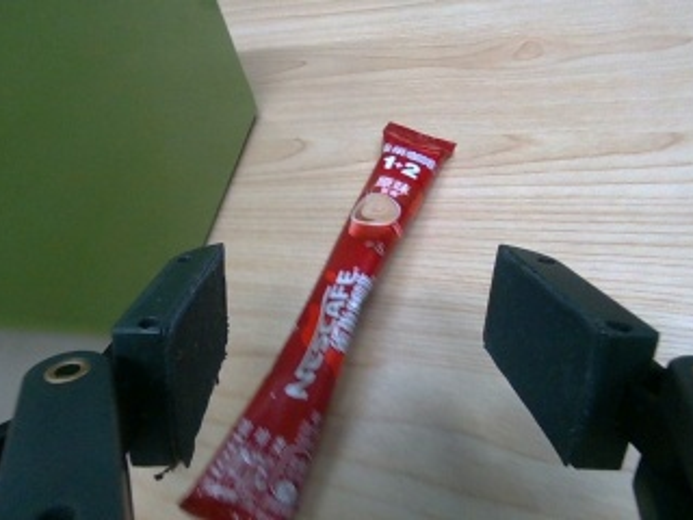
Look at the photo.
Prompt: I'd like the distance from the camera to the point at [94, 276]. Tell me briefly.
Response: That's 118 mm.

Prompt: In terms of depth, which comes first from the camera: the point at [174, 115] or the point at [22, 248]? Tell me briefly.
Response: Should be the point at [22, 248].

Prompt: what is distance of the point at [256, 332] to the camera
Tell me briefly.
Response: It's roughly 148 mm from the lens.

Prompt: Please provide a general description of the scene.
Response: A slender, printed packet lies on a light surface with a wood-grain pattern, between the two dark jaws of a gripper. A large, flat-sided green object occupies the upper left of the view.

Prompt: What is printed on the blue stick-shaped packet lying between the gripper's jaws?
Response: The packet is red rather than blue, and it bears the name NESCAFÉ and the marking 1+2.

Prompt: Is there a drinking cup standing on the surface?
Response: No, there is only a printed picture of one.

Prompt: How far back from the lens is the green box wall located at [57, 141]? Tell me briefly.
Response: Its depth is about 106 mm.

